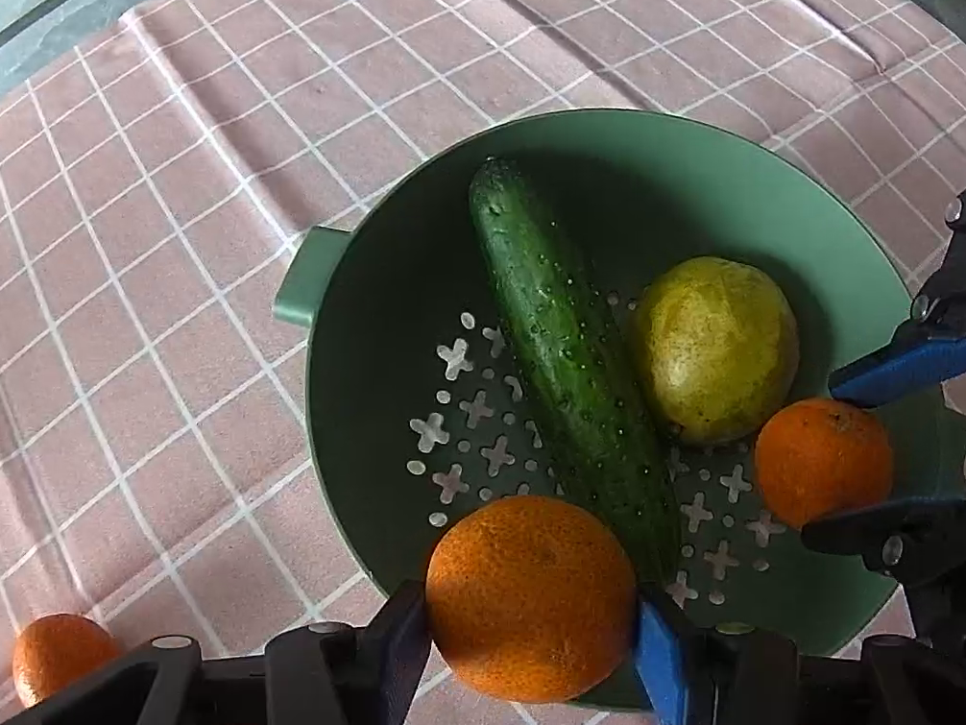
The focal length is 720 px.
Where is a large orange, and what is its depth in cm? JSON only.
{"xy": [531, 583], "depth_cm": 13.6}
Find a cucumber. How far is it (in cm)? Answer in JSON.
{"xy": [563, 331], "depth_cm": 22.6}
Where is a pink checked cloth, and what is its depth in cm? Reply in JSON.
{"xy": [40, 388], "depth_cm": 27.1}
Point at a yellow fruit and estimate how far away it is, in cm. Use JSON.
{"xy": [717, 345], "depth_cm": 23.0}
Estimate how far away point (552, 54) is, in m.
0.345
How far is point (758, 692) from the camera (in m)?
0.086
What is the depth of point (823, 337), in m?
0.256
